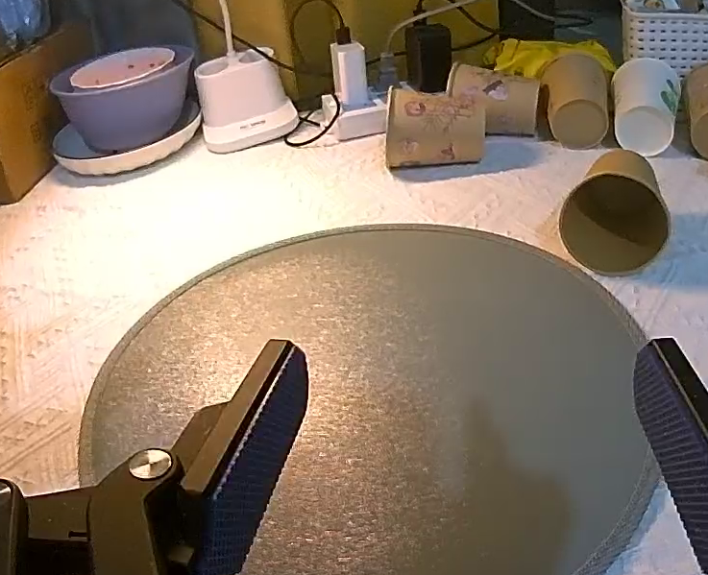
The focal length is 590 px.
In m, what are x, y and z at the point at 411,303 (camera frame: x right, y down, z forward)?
(0.035, 0.010, 0.360)

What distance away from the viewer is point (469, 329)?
1.098 feet

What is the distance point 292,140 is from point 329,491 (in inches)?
16.23

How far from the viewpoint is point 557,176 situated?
46.7 centimetres

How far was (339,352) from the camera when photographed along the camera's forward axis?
0.336m

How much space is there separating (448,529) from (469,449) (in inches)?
1.75

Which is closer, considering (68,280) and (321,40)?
(68,280)

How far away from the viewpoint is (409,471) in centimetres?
26.4

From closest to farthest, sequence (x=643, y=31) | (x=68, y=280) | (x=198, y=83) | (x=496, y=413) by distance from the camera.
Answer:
(x=496, y=413) → (x=68, y=280) → (x=643, y=31) → (x=198, y=83)

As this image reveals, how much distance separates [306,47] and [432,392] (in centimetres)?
45.0

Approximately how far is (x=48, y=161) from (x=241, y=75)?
0.800 ft

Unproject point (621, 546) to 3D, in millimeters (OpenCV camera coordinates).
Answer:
(104, 113, 213)

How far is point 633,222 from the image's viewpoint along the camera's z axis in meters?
0.357

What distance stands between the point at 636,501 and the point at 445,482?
85mm

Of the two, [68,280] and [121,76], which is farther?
[121,76]

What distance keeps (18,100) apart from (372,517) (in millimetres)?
532

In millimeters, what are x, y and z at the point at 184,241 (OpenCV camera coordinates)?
(-136, -33, 459)

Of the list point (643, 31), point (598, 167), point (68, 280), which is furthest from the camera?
point (643, 31)

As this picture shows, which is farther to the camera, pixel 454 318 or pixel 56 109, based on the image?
pixel 56 109

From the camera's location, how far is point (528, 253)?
0.382 m

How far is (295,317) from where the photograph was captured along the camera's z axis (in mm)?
366

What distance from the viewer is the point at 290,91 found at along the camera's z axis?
63.3 cm

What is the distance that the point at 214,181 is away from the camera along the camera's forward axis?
53.9 centimetres
